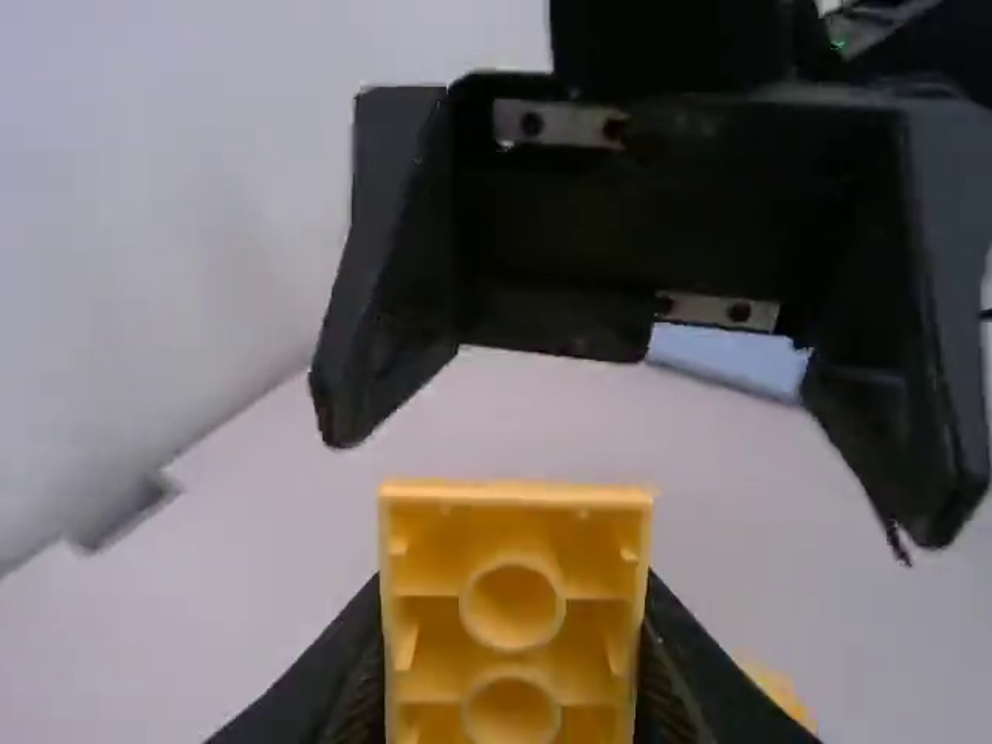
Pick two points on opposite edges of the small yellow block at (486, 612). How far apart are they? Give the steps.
Actual size ≈ 3.2 cm
Edges: (383, 612), (642, 612)
Size in the image = 642 − 383 = 259 px
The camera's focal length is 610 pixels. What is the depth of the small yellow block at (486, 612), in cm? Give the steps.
Depth = focal length × actual size ÷ size in the image = 610 × 3.2 ÷ 259 = 7.5 cm
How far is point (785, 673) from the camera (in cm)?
32.9
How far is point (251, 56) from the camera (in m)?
0.417
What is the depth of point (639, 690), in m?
0.076
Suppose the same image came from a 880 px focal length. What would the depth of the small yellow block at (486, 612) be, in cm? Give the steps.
Depth = focal length × actual size ÷ size in the image = 880 × 3.2 ÷ 259 = 10.9 cm
